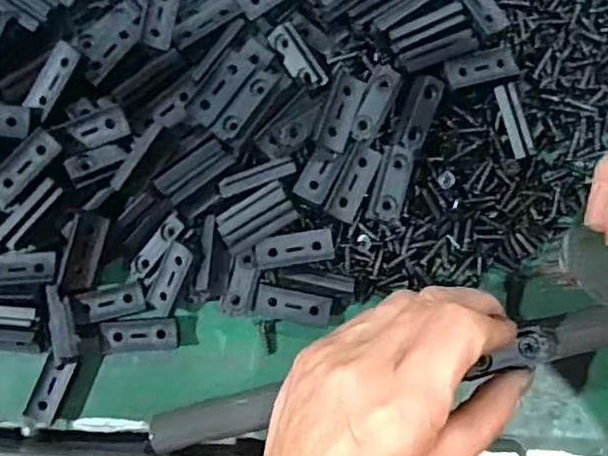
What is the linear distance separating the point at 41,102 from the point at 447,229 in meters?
0.192

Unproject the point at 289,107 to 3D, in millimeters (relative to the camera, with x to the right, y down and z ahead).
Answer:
(-7, -55, 274)

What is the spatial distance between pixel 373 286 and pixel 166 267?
96mm

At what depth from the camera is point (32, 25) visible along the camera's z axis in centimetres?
28.0

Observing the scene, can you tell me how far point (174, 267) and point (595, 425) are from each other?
209mm

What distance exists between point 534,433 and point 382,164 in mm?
144

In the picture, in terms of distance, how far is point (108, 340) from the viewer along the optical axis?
0.281m

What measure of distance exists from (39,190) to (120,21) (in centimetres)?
8.8

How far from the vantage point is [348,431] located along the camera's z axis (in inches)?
8.06

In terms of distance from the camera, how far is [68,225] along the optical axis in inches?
10.88

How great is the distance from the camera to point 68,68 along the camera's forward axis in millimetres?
273

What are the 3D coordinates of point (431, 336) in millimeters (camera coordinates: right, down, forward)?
(45, 38, 209)

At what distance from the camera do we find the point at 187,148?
0.279m

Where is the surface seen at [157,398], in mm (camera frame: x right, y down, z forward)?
(-69, 81, 285)

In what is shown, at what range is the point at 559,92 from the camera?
28.2 centimetres

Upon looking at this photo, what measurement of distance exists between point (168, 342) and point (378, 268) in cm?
10.4

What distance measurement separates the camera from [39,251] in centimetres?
28.1

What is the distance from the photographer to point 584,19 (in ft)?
0.949
